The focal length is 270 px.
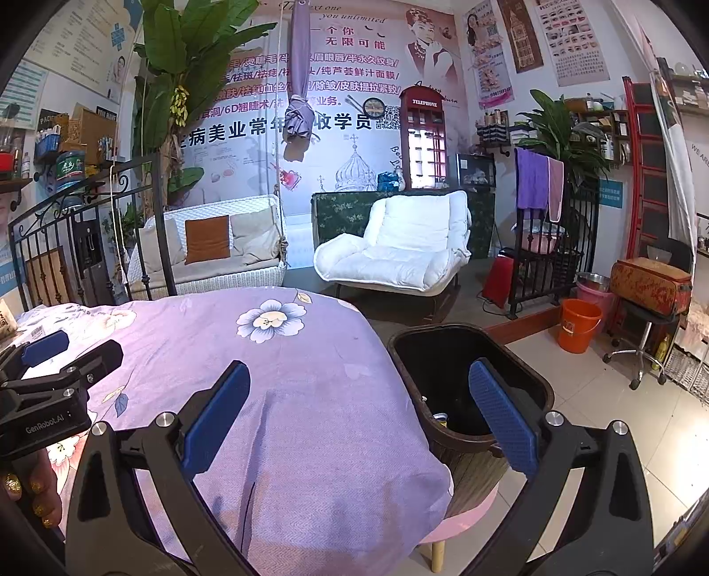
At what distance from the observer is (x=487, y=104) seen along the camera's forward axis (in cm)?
238.6

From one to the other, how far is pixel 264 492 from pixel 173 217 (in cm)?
219.3

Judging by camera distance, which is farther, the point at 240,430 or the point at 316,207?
the point at 316,207

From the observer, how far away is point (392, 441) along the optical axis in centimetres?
23.8

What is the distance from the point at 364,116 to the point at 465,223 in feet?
5.60

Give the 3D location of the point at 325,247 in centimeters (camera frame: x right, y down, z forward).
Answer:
(-19.4, -22.8, 153.0)

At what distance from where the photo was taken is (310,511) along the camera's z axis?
6.31 inches

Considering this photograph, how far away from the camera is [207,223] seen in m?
1.79

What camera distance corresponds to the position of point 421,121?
2.57 metres

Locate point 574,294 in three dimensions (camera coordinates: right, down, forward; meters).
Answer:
(1.607, 0.056, 1.578)

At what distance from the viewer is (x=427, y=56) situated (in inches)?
94.69

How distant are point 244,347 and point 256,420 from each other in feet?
0.63

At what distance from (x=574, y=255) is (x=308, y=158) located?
8.427ft

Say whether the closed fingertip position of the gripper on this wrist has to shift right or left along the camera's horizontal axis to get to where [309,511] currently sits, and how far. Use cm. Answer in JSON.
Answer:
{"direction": "left", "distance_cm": 4.1}

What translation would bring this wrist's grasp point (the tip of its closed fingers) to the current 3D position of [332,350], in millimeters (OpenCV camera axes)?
(-42, 57, 269)

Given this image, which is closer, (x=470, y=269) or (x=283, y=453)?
(x=283, y=453)

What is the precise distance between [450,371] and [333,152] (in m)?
2.60

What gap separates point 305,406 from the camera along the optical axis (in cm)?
28.0

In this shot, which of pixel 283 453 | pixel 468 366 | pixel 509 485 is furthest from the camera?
pixel 509 485

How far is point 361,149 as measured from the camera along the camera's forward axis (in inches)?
103.47

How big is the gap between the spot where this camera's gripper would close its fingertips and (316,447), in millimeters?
155

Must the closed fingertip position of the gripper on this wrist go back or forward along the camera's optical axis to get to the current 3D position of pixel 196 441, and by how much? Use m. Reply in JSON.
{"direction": "back", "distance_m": 0.069}

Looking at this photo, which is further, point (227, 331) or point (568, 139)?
point (568, 139)

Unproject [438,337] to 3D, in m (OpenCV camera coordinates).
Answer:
(0.160, 0.102, 0.537)

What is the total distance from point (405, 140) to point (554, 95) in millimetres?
1694

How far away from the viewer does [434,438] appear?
27.8 centimetres

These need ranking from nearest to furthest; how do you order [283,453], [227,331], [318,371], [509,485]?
[283,453] → [318,371] → [227,331] → [509,485]
